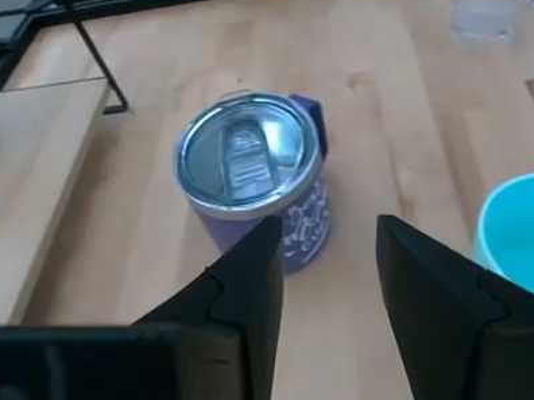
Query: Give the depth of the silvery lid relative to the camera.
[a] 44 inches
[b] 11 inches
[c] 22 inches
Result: b
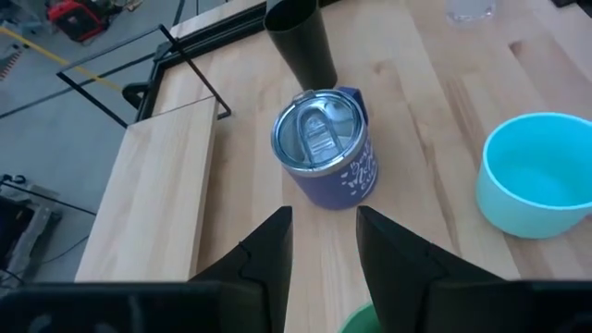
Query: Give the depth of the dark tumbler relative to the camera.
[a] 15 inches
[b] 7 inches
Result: a
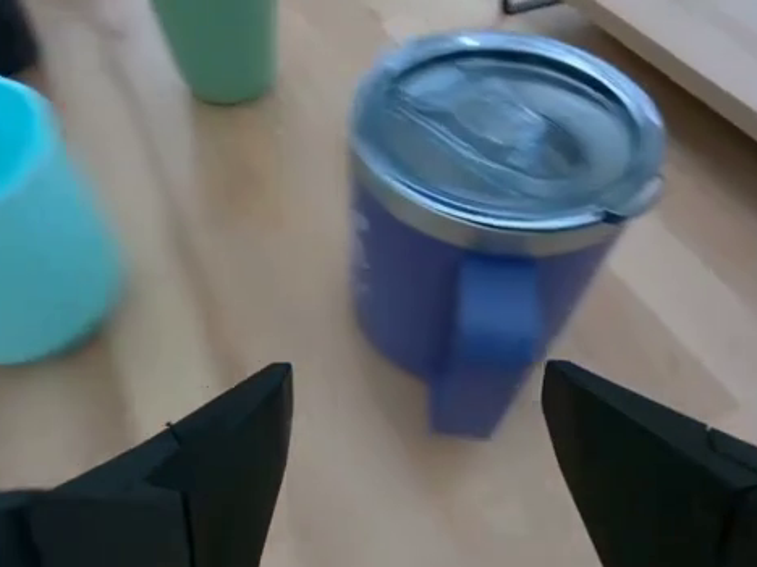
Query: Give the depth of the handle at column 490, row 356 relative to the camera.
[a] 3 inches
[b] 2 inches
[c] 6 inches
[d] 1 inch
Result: c
